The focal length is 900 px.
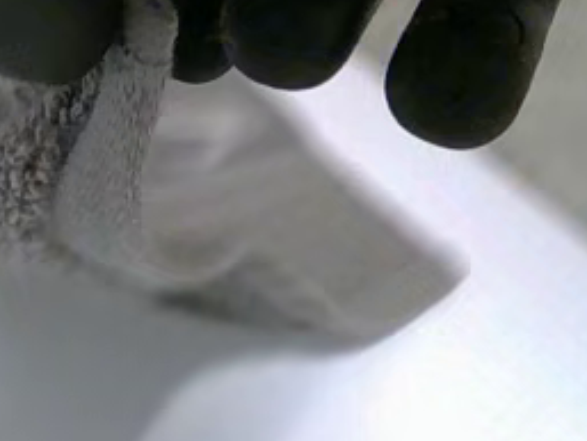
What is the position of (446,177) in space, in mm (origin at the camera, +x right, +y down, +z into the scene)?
(94, -28, 584)

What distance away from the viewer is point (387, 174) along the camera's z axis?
1.757 ft

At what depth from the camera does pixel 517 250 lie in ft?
1.839

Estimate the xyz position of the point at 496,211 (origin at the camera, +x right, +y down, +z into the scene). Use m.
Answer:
(0.126, -0.007, 0.589)

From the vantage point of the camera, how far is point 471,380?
1.410 feet

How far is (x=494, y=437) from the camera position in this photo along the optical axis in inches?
16.07

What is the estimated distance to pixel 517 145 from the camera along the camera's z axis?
2.117ft

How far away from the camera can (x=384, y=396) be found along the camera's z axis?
39.5cm

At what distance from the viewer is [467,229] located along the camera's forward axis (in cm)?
54.4

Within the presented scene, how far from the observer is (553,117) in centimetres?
63.1

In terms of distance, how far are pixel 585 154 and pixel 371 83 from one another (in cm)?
15.0

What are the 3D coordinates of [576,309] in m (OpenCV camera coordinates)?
(0.160, 0.050, 0.546)

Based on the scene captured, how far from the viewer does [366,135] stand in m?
0.556
